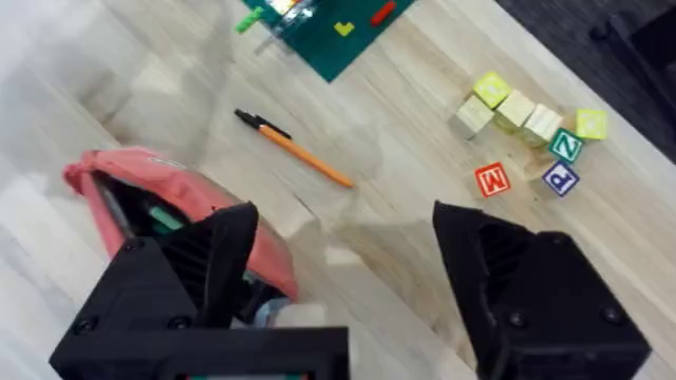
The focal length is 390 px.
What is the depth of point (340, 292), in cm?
39.6
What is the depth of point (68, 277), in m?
0.388
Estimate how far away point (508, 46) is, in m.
0.435
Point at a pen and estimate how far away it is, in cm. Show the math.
Location: (255, 121)
Opposite edges: (237, 109), (353, 185)
Size in pixels = √((353 − 237)² + (185 − 109)²) = 139 px
Actual size ≈ 14.6 cm
Depth = focal length × actual size ÷ size in pixels = 390 × 14.6 ÷ 139 = 41.0 cm
